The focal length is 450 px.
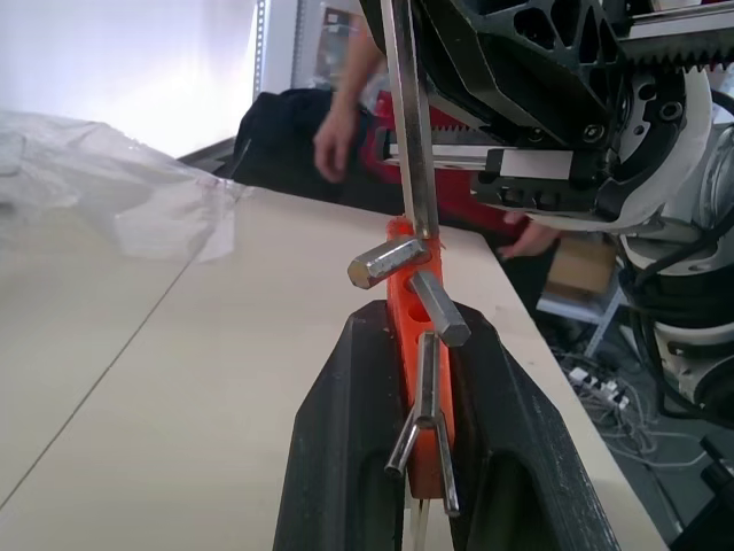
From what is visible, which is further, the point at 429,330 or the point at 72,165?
the point at 72,165

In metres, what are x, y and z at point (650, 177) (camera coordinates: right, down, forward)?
(0.074, -0.027, 0.118)

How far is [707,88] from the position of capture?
112mm

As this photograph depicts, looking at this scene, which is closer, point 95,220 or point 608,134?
point 608,134

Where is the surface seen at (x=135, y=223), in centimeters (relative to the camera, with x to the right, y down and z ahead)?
(-24.6, -5.9, 47.8)

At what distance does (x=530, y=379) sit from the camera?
69 millimetres

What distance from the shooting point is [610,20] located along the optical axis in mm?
99

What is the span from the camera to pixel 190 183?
59.2cm

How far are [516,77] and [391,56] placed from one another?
29mm

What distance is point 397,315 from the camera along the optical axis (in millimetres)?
75

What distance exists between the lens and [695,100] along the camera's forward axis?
0.112 m

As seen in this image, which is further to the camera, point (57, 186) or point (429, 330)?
point (57, 186)

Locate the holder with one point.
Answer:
[400, 300]

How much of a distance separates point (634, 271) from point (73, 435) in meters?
0.328

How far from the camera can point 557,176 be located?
107mm

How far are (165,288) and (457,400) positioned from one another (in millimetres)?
389

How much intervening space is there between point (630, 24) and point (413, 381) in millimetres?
99

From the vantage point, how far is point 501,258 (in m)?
0.721
